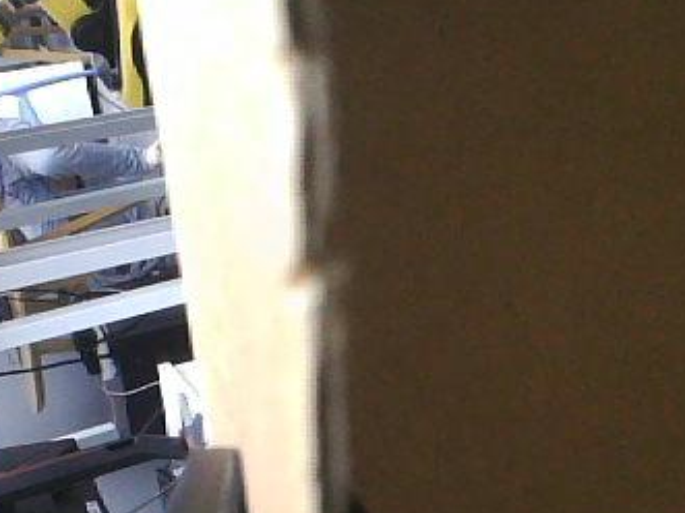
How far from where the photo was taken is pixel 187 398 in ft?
6.207

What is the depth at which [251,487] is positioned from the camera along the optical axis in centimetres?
10.4

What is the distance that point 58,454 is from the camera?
1.979 metres

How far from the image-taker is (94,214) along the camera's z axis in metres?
3.276

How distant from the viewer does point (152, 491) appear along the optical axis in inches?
84.11
